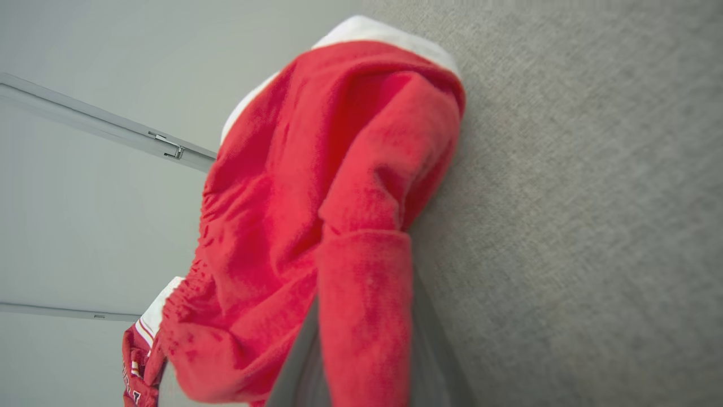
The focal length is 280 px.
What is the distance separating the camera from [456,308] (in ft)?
0.297

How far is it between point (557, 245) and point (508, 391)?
42mm

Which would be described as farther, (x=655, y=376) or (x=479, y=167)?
(x=479, y=167)

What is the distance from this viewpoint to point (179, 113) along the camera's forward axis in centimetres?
58.1

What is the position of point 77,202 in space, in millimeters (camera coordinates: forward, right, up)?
(674, -711, 3)

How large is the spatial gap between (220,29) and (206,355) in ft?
1.812

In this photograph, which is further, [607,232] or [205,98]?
[205,98]

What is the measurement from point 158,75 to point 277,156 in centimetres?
57.7

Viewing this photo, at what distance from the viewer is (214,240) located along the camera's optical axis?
0.119 m

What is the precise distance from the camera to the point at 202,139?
0.637m

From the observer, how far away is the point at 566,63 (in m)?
0.085

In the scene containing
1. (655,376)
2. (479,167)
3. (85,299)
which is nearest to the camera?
(655,376)

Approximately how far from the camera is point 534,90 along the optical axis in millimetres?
91

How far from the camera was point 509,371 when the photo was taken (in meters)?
0.075

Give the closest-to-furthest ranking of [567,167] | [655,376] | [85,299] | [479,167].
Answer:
1. [655,376]
2. [567,167]
3. [479,167]
4. [85,299]

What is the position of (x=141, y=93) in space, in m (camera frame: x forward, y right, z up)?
(0.536, -0.431, 0.216)

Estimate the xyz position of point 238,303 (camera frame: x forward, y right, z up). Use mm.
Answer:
(115, -50, -42)

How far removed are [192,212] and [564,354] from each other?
0.887m

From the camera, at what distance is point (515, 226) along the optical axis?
84 mm

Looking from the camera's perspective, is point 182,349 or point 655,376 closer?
point 655,376

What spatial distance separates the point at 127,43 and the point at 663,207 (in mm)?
684

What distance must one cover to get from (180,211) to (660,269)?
91.6cm

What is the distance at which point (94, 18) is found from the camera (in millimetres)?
429
